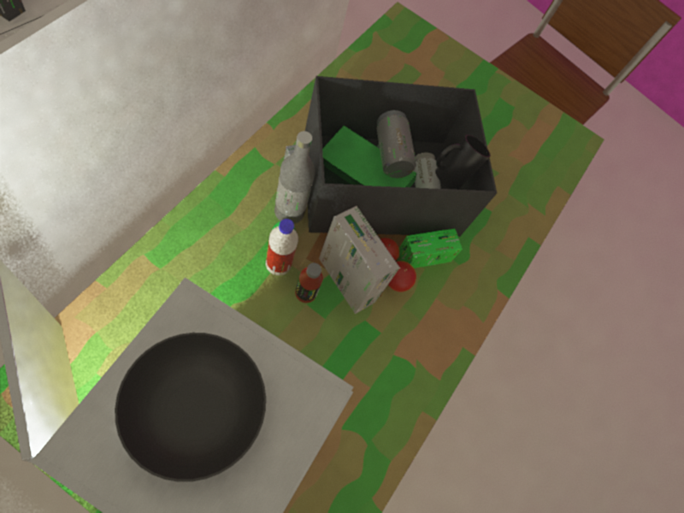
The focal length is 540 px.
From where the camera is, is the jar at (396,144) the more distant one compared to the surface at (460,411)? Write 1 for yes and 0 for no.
0
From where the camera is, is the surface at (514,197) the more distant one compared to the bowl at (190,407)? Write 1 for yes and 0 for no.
1
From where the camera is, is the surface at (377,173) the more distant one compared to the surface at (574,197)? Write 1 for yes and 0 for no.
0
